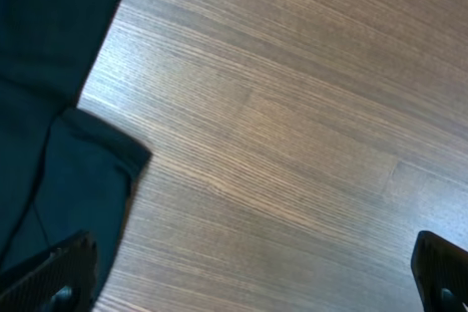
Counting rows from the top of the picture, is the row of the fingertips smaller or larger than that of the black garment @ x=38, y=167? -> The row number is larger for the fingertips.
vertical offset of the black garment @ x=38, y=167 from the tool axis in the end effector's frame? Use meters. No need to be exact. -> It's 0.07 meters down.
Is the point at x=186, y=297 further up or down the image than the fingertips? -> In the image, the point at x=186, y=297 appears further down.
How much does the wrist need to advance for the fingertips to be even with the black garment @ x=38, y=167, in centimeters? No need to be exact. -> Around 15 centimeters to go.
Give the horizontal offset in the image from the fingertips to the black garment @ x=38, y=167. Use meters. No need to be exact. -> 0.18 meters left, roughly.
